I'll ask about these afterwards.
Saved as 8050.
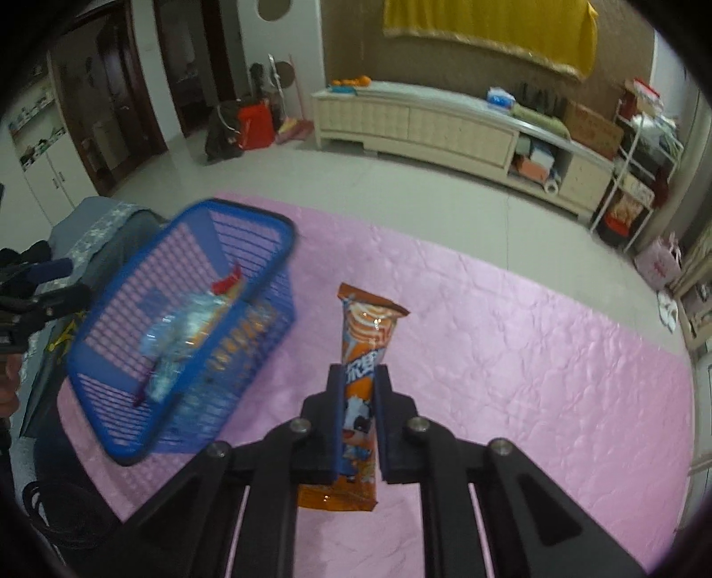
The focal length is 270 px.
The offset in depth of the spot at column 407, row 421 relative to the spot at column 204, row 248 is -24 centimetres.
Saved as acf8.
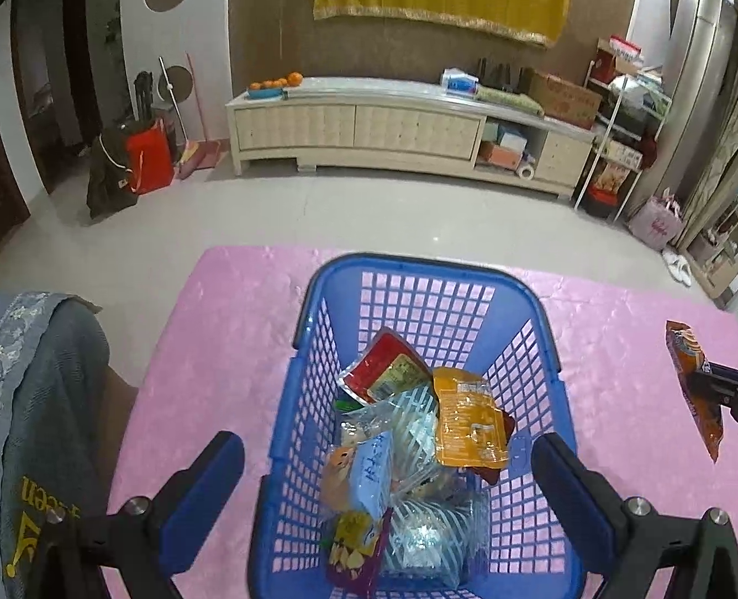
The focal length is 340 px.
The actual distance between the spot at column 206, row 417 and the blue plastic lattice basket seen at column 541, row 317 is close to 32 centimetres.
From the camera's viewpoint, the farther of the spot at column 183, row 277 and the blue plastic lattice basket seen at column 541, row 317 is the spot at column 183, row 277.
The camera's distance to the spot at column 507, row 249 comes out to 122 centimetres.
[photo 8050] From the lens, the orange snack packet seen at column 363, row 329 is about 12 centimetres away.
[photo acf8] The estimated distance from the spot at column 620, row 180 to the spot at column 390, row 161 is 120 centimetres.
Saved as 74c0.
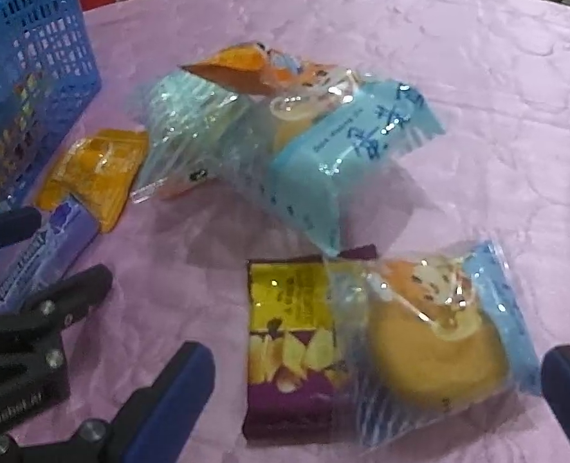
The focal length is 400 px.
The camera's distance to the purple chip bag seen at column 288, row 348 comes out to 14 centimetres.
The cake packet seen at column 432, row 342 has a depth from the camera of 11 centimetres.
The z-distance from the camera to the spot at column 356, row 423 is 12 centimetres.
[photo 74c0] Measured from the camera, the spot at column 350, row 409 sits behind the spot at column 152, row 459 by 5 centimetres.
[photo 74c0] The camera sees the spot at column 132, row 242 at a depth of 19 centimetres.
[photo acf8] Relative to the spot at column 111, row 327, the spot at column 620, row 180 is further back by 43 centimetres.
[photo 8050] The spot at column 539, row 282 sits 91 centimetres from the camera.
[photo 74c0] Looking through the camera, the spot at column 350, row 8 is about 29 centimetres away.
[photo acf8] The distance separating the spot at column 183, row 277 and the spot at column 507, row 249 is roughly 119 centimetres.
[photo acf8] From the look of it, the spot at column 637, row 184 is 132 centimetres from the camera.
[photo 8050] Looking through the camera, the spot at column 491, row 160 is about 115 centimetres away.
